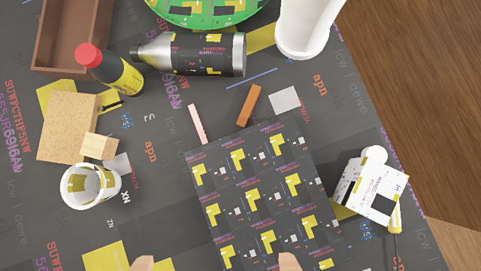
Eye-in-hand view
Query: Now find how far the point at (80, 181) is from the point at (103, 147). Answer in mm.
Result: ~64 mm
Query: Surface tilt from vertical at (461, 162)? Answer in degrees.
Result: ~0 degrees
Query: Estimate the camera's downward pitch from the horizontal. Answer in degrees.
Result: ~81 degrees
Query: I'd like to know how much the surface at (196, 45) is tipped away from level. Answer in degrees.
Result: ~0 degrees
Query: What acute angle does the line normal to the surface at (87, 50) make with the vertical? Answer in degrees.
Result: ~0 degrees
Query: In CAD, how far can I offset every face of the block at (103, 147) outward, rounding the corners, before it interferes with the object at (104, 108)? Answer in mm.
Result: ~41 mm
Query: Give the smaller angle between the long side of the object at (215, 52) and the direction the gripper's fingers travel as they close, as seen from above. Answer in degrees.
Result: ~5 degrees
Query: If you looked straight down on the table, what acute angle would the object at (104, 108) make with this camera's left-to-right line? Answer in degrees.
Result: ~19 degrees
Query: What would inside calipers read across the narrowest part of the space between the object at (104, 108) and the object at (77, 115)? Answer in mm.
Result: ~6 mm
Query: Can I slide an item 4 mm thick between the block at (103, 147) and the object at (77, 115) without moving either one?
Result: yes
